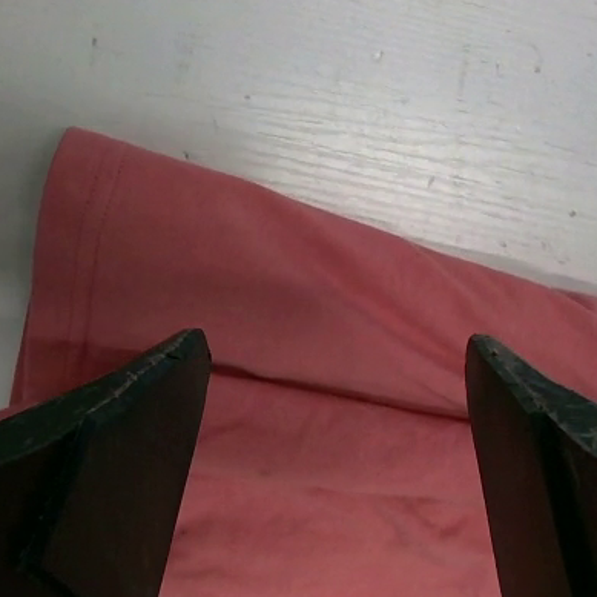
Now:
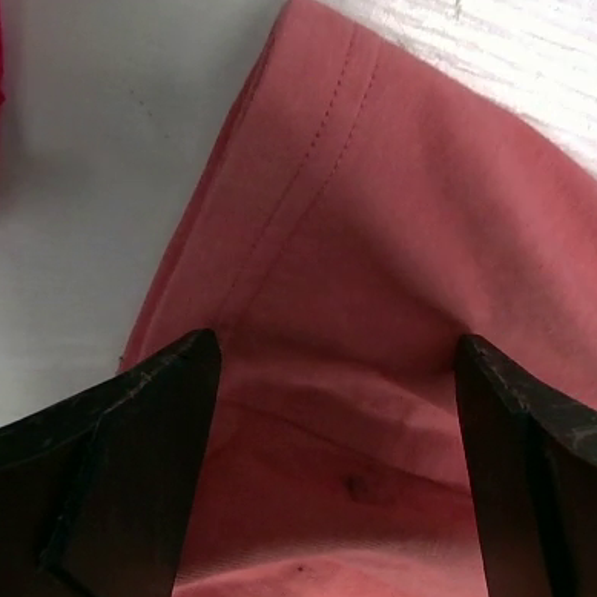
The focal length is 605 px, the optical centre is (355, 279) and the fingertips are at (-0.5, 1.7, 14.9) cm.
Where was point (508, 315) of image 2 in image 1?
[268, 311]
